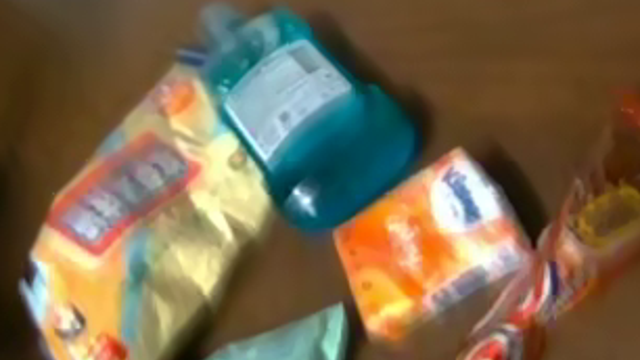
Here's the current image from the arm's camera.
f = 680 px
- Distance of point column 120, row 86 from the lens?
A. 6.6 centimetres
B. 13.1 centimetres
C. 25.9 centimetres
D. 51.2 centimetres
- D
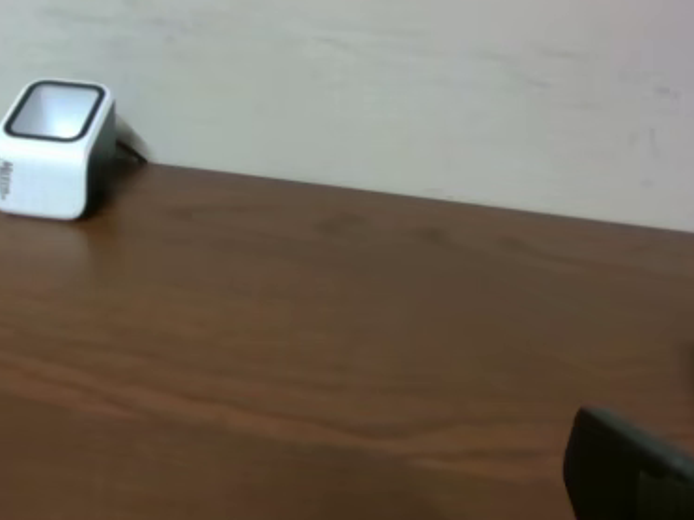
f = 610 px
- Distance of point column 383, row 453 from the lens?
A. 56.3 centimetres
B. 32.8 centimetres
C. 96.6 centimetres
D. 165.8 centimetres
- B
